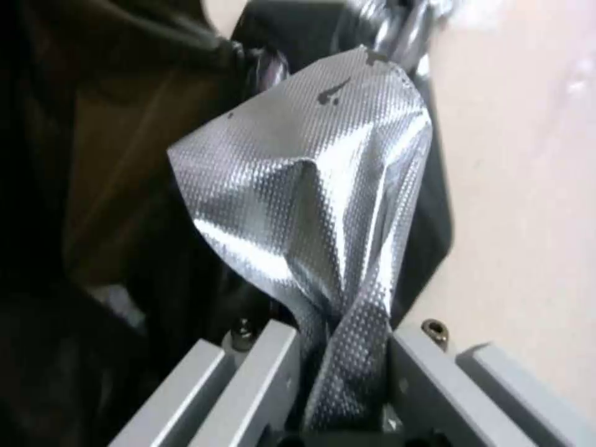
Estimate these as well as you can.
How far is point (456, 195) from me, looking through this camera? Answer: 30.5 cm
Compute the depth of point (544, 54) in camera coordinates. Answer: 28.4 cm
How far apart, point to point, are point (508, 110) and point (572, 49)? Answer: 6.6 cm
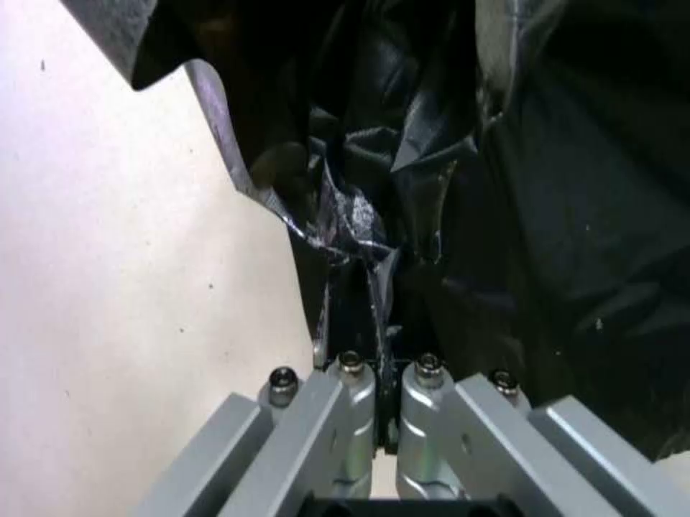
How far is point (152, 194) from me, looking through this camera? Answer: 33.8 cm
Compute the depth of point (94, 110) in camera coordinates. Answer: 31.7 cm
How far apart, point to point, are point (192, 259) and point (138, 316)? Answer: 9.0 cm
